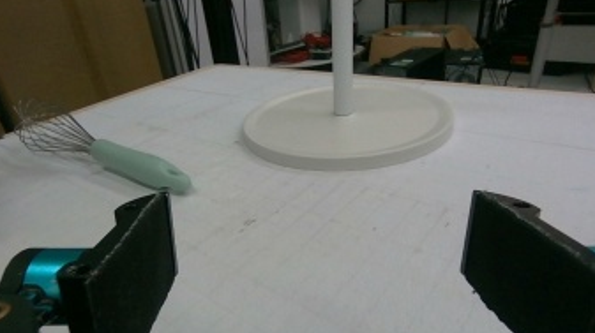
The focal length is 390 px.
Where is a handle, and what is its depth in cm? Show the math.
Position in the image: (142, 168)
Edge pixels: (136, 180), (144, 153)
Span in pixels = √((144 − 136)² + (180 − 153)²) = 28 px
Real span ≈ 2.4 cm
Depth = focal length × real span / span in pixels = 390 × 2.4 / 28 = 33.4 cm
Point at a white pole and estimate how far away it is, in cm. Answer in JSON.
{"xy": [345, 106], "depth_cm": 38.4}
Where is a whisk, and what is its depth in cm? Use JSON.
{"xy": [52, 133], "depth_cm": 48.1}
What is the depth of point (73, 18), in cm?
179.7
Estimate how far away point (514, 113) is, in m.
0.370
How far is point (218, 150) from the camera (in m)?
0.378
